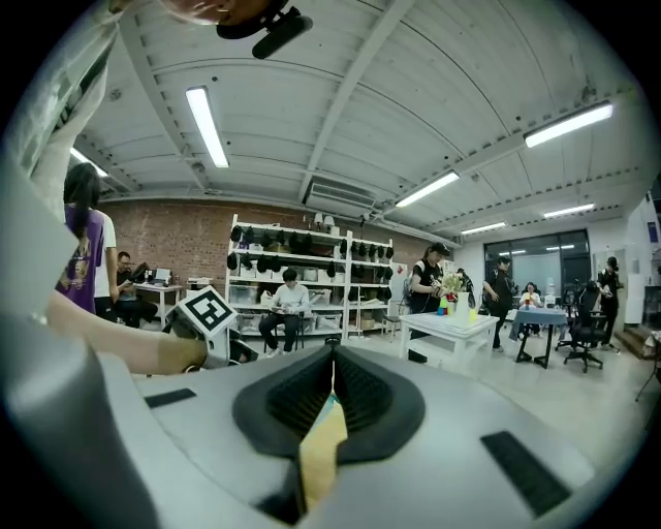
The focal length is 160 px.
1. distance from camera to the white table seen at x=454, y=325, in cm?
91.8 cm
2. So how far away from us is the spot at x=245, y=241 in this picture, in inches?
92.9 in
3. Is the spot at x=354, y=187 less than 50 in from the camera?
no
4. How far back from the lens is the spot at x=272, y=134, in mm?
1617 mm
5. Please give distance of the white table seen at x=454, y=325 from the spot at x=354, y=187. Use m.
2.704 m
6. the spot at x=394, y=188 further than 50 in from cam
yes
